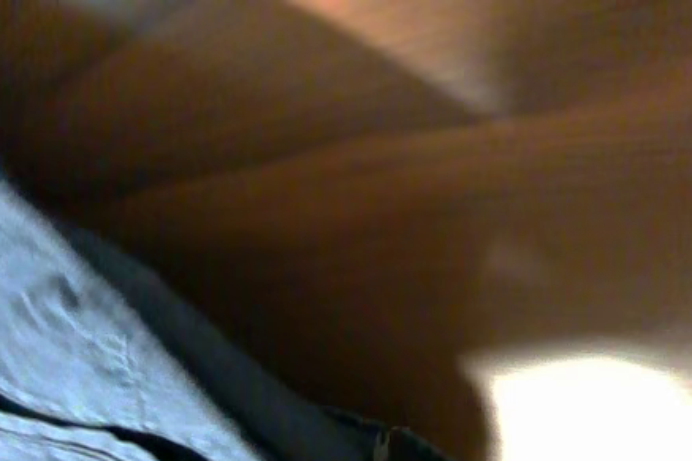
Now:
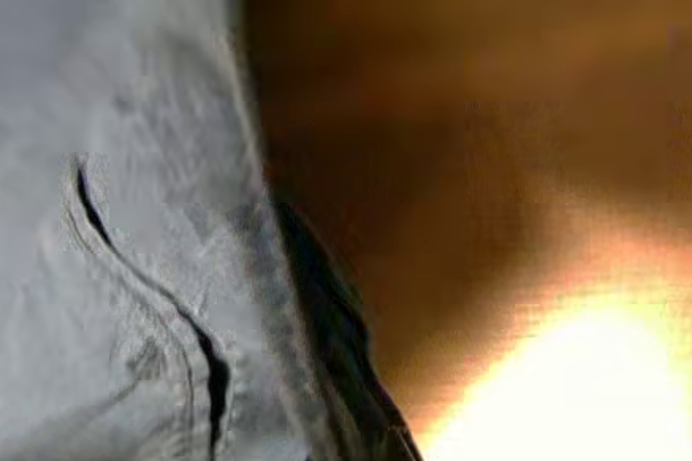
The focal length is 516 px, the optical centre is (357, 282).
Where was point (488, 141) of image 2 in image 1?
[286, 268]
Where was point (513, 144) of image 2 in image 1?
[316, 274]
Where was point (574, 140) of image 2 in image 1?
[384, 274]
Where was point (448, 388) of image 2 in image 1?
out of view
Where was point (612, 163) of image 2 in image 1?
[435, 306]
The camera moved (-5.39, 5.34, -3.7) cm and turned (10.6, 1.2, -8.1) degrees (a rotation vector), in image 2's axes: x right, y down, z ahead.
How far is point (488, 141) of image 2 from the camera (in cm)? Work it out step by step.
Match in image 1: (286, 268)
Lens distortion: small
With the camera's turn undone = (286, 268) rotated by (-10.6, -1.2, 8.1) degrees = (270, 353)
Disparity in x = 270 - 488 = -218 px
Pixels from centre = 270 - 357 = -87 px
Depth = (focal length · move right - pixels from centre · move ahead) / disparity = (516 · (-5.39) - (-87) · (-3.7)) / (-218) = (-2781.24 - 321.9) / (-218) = -3103.14 / (-218) = 14.2 cm
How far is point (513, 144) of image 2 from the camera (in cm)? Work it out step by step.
Match in image 1: (316, 274)
Lens distortion: small
With the camera's turn undone = (316, 274) rotated by (-10.6, -1.2, 8.1) degrees = (299, 363)
Disparity in y = 363 - 144 = 219 px
Pixels from centre = 363 - 282 = 81 px
Depth = (focal length · move down - pixels from centre · move ahead) / disparity = (516 · 5.34 - 81 · (-3.7)) / 219 = (2755.44 - (-299.7)) / 219 = 3055.14 / 219 = 14.0 cm
